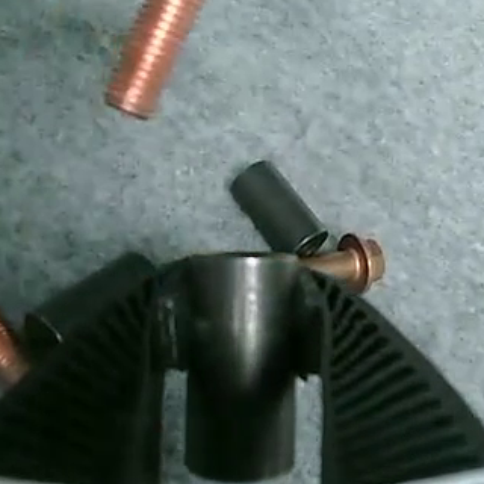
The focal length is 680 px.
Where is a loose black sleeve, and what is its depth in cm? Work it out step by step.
Location: (277, 207)
Endpoints: (243, 170), (310, 253)
Size in the image = sqrt((310 - 243)**2 + (253 - 170)**2) = 107 px
True size ~ 3.6 cm
Depth = focal length * true size / size in the image = 680 * 3.6 / 107 = 22.9 cm
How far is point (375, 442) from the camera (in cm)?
8.5
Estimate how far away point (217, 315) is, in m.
0.112
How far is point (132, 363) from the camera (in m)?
0.097
